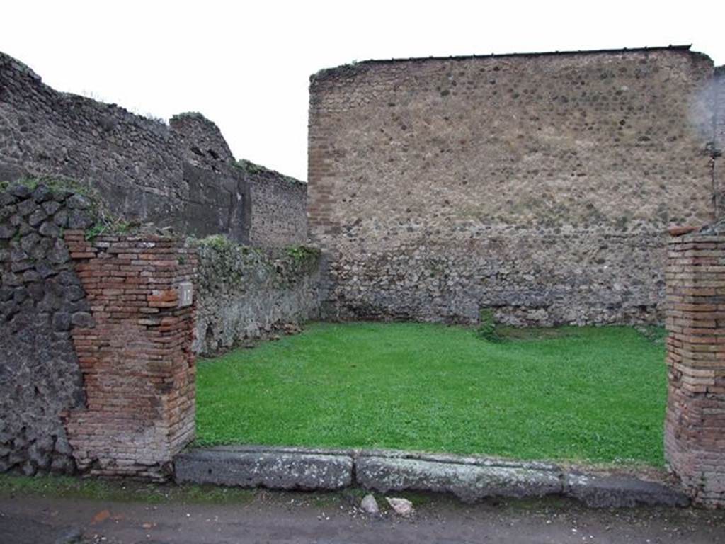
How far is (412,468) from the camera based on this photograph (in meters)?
4.14

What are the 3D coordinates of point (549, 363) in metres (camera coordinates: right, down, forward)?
(2.56, 1.25, 8.42)

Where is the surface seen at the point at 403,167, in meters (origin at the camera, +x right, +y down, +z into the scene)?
(0.85, -2.18, 12.88)

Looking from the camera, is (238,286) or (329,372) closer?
(329,372)

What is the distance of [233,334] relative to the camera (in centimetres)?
886

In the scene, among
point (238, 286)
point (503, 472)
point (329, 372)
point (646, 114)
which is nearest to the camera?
point (503, 472)

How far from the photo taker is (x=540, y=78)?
12414 mm

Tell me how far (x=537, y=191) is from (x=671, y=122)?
287cm

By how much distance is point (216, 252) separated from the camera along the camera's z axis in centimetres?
848

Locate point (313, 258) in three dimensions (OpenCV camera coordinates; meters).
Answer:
(-1.02, -0.27, 12.73)

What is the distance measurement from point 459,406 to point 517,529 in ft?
6.85

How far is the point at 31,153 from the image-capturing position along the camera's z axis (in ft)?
27.3

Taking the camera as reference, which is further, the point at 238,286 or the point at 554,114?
the point at 554,114

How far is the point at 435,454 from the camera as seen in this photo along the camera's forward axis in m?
4.41

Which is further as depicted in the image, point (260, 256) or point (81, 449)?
point (260, 256)

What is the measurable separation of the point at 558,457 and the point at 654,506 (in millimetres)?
688

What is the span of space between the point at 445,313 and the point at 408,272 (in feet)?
3.76

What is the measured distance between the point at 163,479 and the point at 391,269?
29.1 feet

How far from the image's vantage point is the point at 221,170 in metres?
14.2

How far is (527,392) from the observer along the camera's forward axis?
6.49 metres

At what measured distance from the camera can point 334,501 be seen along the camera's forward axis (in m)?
4.09

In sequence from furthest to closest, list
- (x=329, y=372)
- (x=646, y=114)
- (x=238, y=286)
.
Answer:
(x=646, y=114) > (x=238, y=286) > (x=329, y=372)

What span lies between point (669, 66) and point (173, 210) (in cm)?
1011
